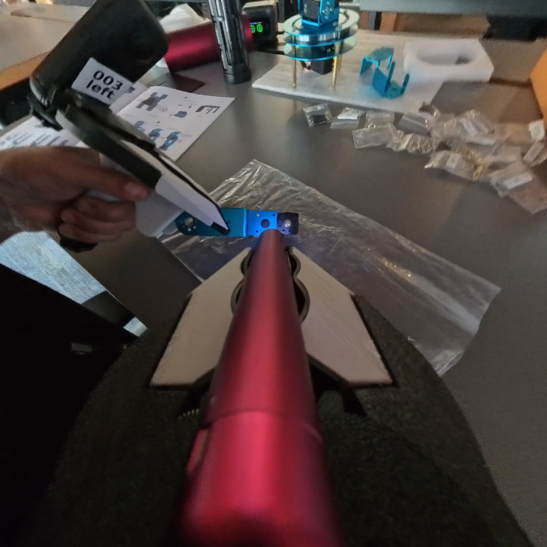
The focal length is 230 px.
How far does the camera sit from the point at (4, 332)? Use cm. 15.2 centimeters
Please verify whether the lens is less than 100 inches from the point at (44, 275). Yes
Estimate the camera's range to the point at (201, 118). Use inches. 16.0 inches
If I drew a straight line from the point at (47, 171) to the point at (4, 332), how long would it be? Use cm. 12.1 centimeters
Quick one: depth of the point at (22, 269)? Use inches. 51.8 inches
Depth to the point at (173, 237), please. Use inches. 10.7 inches
